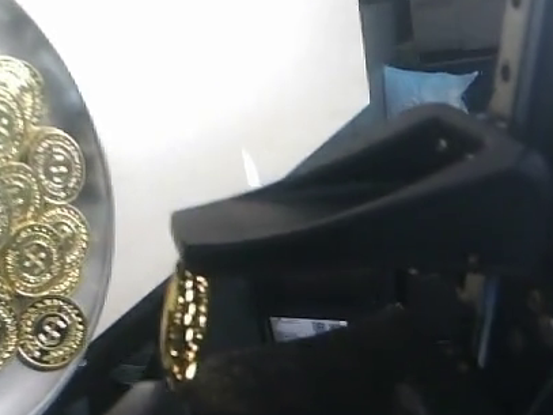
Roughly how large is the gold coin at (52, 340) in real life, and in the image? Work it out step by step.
Actual size ≈ 3.4 cm
Edges: (52, 297), (52, 369)
Size in the image = 369 − 297 = 72 px
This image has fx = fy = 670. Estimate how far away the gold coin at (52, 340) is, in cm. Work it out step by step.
Depth = focal length × actual size / size in the image = 670 × 3.4 / 72 = 31.6 cm
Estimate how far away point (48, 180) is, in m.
0.32
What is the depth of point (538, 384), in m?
0.16
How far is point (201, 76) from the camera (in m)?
0.47
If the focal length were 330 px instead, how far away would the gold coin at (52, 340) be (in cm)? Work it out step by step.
Depth = focal length × actual size / size in the image = 330 × 3.4 / 72 = 15.6 cm
